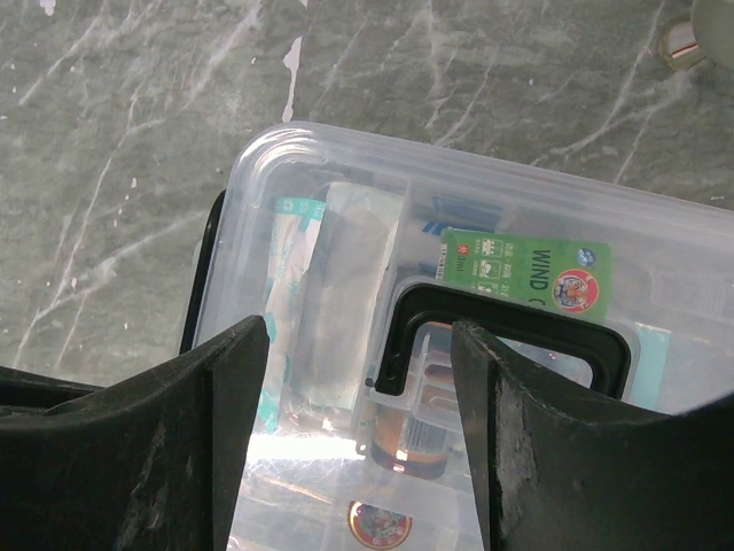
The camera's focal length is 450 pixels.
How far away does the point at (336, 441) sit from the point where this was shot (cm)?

That's 16.1 cm.

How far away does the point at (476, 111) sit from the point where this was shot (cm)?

That's 27.4 cm.

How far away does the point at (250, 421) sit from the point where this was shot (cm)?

That's 13.2 cm.

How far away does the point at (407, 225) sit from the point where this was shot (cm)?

That's 15.7 cm.

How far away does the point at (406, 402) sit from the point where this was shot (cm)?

That's 15.5 cm.

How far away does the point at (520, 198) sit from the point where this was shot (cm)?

That's 15.1 cm.

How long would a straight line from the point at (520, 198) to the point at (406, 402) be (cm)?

It's about 7.9 cm.

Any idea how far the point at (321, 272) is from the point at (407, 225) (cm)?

It comes to 3.4 cm.

